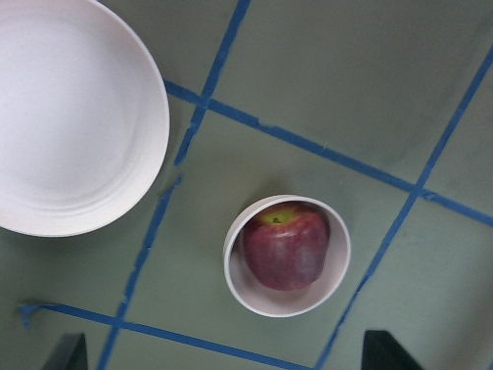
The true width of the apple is 0.076 metres.
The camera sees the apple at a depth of 0.403 metres.
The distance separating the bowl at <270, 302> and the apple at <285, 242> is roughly 0.073 metres.
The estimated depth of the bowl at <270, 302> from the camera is 0.445 metres.
